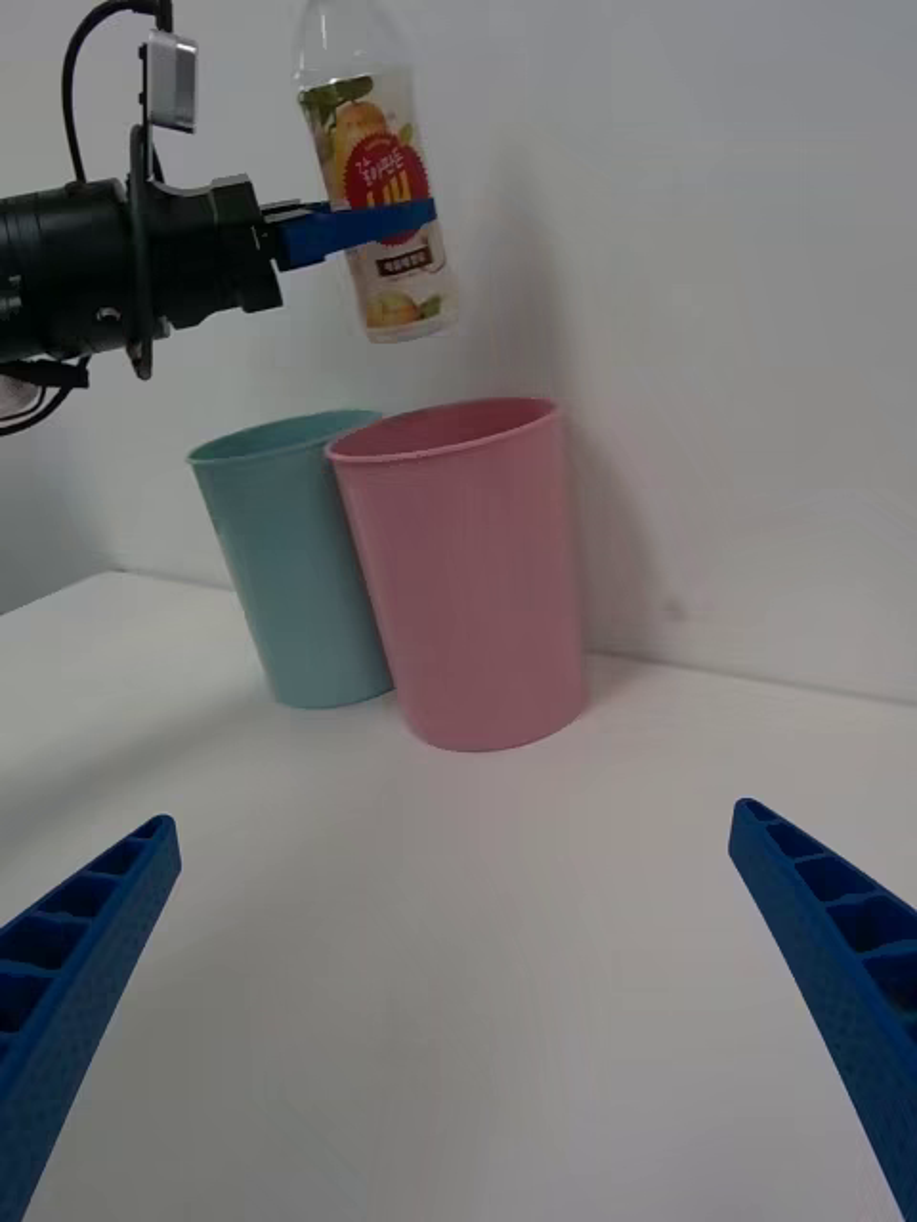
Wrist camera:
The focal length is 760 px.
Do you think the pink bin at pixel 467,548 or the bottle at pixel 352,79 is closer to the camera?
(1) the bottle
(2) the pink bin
(1) the bottle
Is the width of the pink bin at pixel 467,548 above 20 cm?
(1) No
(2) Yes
(1) No
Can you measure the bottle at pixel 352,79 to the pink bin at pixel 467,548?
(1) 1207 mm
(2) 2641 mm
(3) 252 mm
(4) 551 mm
(3) 252 mm
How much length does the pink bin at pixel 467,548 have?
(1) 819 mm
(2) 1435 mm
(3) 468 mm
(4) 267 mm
(4) 267 mm
